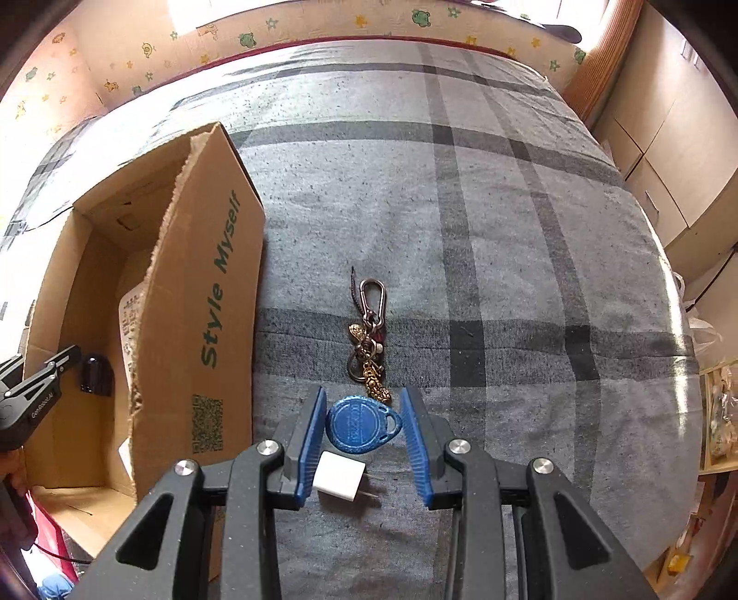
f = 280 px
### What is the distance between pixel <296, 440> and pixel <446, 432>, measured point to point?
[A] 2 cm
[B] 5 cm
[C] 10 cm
[B]

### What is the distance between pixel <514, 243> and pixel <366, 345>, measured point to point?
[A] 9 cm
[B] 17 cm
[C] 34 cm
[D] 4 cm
[B]

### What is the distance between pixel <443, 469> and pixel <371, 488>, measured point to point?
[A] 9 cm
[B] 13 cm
[B]

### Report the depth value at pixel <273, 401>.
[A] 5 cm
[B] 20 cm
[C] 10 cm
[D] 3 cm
[B]

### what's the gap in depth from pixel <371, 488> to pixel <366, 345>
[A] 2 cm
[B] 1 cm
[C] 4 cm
[C]

